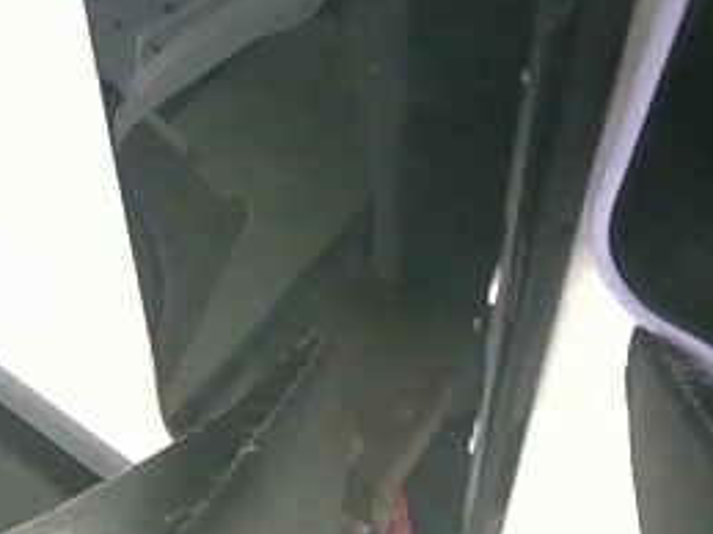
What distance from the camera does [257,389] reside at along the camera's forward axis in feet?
0.392

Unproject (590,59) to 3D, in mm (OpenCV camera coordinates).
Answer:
(27, -24, 122)

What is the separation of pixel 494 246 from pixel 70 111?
105 mm

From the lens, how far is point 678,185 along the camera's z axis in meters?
0.117

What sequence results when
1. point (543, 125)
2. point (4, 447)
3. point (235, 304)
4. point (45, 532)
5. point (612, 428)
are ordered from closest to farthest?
1. point (45, 532)
2. point (543, 125)
3. point (612, 428)
4. point (235, 304)
5. point (4, 447)

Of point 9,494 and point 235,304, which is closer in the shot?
point 235,304

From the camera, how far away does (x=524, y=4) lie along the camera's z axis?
0.109 m

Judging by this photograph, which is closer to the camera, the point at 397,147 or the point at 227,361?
the point at 397,147

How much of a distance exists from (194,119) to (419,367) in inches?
1.92

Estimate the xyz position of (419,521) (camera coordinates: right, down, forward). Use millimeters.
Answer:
(11, 43, 184)

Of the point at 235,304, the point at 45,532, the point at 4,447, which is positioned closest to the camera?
the point at 45,532

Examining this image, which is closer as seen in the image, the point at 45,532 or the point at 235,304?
the point at 45,532

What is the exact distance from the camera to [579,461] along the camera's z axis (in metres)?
0.168

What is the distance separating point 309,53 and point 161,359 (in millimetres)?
92

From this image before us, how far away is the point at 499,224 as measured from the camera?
13.2cm

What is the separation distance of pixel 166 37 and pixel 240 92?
0.014m

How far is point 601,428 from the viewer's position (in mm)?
161

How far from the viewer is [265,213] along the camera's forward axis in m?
0.162

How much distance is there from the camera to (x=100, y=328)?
0.811ft

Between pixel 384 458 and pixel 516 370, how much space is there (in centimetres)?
3.5

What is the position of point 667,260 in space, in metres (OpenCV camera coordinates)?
(0.037, -0.001, 0.123)

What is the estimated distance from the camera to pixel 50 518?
0.298 feet

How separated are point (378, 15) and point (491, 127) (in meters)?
0.018
